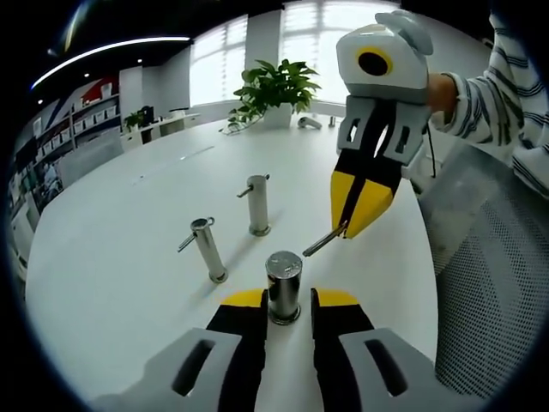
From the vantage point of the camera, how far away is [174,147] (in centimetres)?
56.7

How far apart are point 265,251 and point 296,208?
0.294 feet

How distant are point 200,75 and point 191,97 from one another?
0.564m

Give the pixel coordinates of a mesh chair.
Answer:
(488, 283)

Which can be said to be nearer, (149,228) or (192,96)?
(149,228)

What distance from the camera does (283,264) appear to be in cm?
9.3

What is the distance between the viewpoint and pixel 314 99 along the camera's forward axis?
214.7 centimetres

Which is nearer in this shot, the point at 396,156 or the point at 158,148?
the point at 396,156

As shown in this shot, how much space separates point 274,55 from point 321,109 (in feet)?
3.756

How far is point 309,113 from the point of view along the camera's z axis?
1519mm

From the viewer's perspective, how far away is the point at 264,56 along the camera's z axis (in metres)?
2.025

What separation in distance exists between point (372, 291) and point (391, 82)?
181 millimetres

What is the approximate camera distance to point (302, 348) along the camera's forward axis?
0.340 feet

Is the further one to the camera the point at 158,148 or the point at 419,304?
the point at 158,148

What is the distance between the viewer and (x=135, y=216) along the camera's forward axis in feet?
0.713

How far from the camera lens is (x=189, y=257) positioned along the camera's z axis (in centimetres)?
16.9

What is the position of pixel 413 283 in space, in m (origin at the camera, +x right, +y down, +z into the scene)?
(0.134, 0.078, 0.145)

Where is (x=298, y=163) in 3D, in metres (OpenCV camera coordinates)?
(0.025, -0.104, 0.400)
